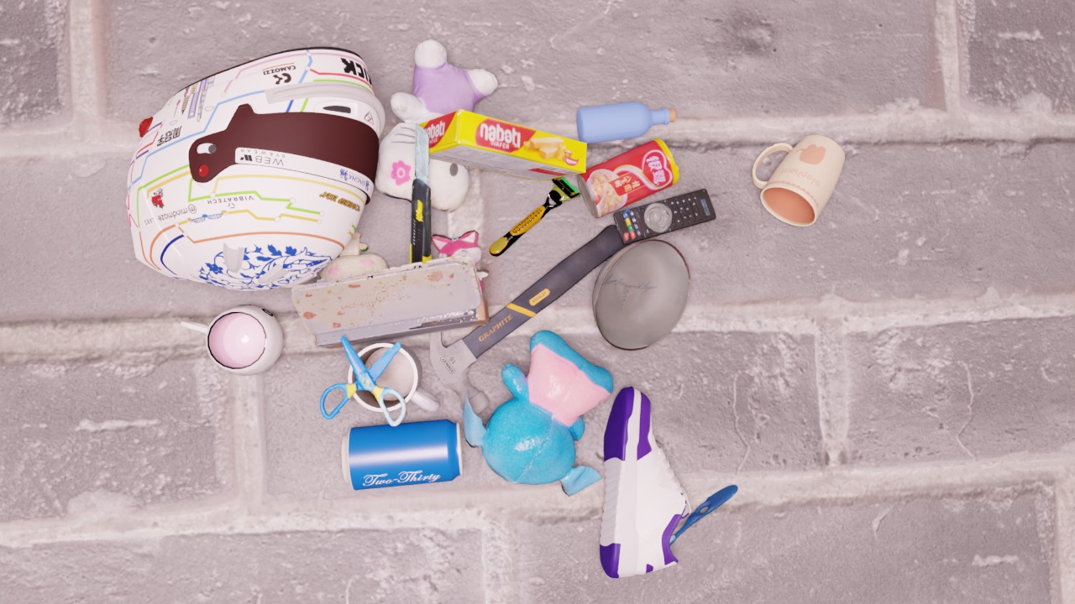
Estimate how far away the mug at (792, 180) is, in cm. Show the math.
Opposite edges: (751, 170), (842, 170)
Physical size parallel to the image plane ≈ 12.3 cm
Apparent size = 842 - 751 = 91 px
Focal length ≈ 770 px
Distance = focal length × physical size / apparent size = 770 × 12.3 / 91 = 104.1 cm
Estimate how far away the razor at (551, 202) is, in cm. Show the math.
Opposite edges: (489, 251), (575, 186)
Physical size parallel to the image plane ≈ 14.5 cm
Apparent size = √((575 - 489)² + (251 - 186)²) = 108 px
Distance = focal length × physical size / apparent size = 770 × 14.5 / 108 = 103.4 cm
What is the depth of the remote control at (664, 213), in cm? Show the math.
Opposite edges: (617, 229), (711, 202)
Physical size parallel to the image plane ≈ 13.2 cm
Apparent size = √((711 - 617)² + (229 - 202)²) = 98 px
Distance = focal length × physical size / apparent size = 770 × 13.2 / 98 = 103.7 cm
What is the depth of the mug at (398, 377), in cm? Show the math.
Opposite edges: (351, 397), (435, 398)
Physical size parallel to the image plane ≈ 10.7 cm
Apparent size = √((435 - 351)² + (398 - 397)²) = 84 px
Distance = focal length × physical size / apparent size = 770 × 10.7 / 84 = 98.1 cm
